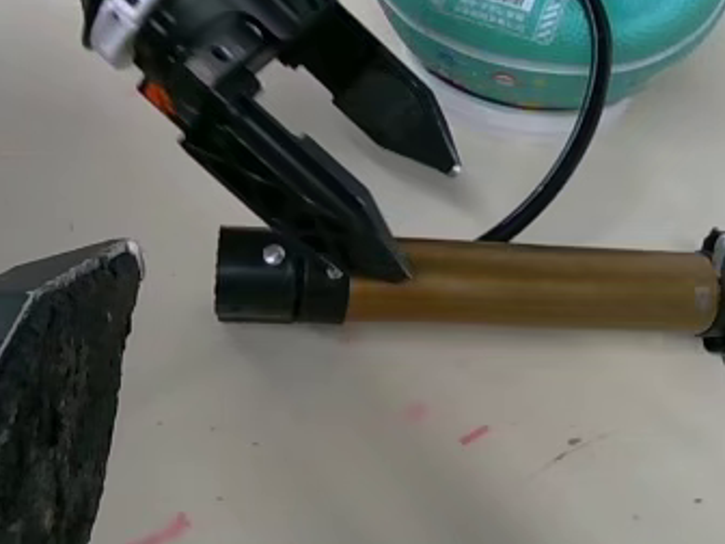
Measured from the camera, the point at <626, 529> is 25 cm away.
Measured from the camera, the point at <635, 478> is 26 cm away.
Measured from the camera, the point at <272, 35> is 24 cm away.
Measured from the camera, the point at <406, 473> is 26 cm away.
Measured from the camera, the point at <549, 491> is 26 cm away.
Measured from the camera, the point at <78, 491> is 8 cm away.
